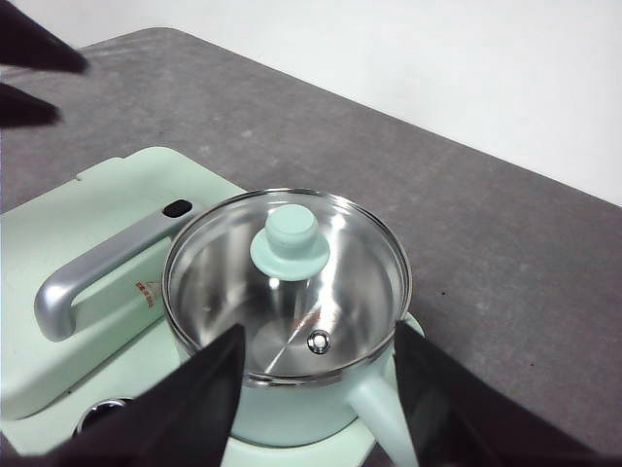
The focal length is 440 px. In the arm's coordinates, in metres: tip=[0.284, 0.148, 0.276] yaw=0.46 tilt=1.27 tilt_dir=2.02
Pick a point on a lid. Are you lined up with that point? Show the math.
Lid: pixel (291, 243)
Spot straight below the gripper: below the image
Offset right in the image ≈ -0.014 m
Offset up in the image ≈ 0.114 m
Image right, in the arm's axes = (cos(yaw), sin(yaw)) = (cos(0.46), sin(0.46)) = (0.896, 0.444)
Image up, in the arm's axes = (-sin(yaw), cos(yaw)) = (-0.444, 0.896)
Move = offset right × image right + offset up × image up = -0.014 × (0.896, 0.444) + 0.114 × (-0.444, 0.896) = (-0.063, 0.096) m
New position = tip + move = (0.284, 0.148) + (-0.063, 0.096) = (0.221, 0.244) m
Distance to move = √((-0.063)² + 0.096²) = 0.115 m
Lined up (within 0.02 m)? 0.115 ≥ 0.02, so no
